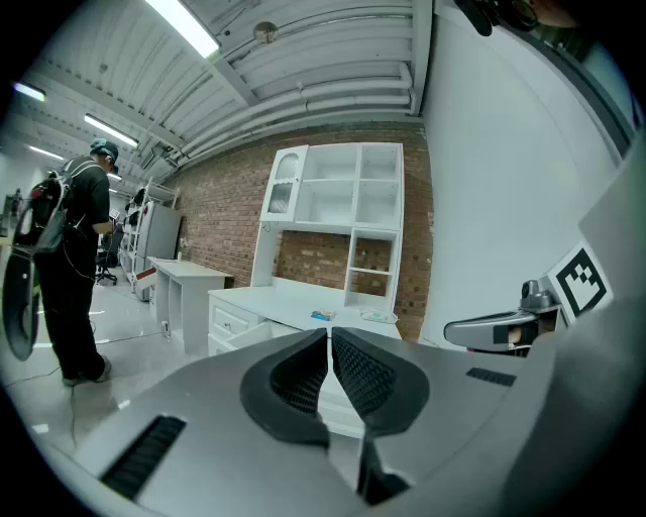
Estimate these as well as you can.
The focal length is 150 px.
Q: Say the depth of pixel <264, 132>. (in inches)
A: I'd say 61.5 inches.
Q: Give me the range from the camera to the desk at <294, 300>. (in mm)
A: About 916 millimeters.
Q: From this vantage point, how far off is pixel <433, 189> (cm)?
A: Maybe 104.7 centimeters.
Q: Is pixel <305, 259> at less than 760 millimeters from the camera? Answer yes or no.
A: no
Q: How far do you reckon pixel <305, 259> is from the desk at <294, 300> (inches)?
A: Close to 18.1 inches.
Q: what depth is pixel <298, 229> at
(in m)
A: The depth is 1.253 meters.
